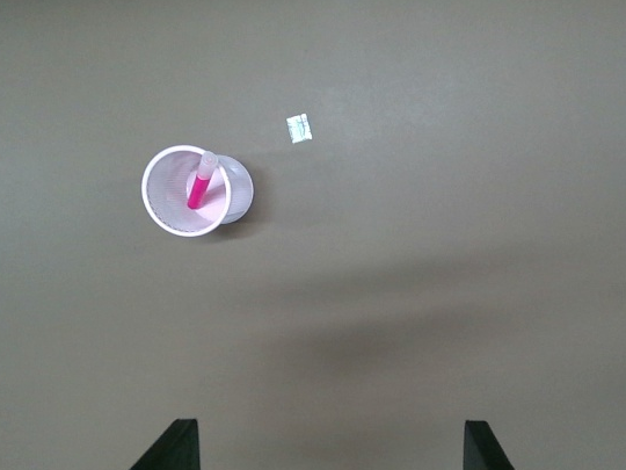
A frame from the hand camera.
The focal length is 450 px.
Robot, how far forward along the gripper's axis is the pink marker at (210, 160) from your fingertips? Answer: around 0.278 metres
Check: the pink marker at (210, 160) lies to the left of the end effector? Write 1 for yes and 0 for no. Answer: 1
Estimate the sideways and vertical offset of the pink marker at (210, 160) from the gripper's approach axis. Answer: left: 0.136 metres, then up: 0.133 metres
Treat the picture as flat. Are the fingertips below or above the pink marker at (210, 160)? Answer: below
